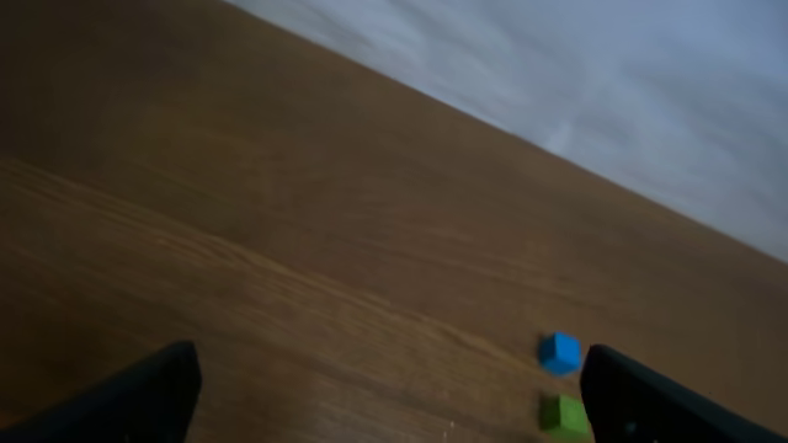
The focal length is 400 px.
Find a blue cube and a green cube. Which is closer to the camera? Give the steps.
Blue cube: at (559, 348), depth ≈ 37.2 cm
Green cube: at (562, 420), depth ≈ 33.0 cm
Compare the depths: 33.0 < 37.2
Answer: green cube
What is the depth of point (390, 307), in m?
0.367
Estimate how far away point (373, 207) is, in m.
0.438
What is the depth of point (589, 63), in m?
0.547
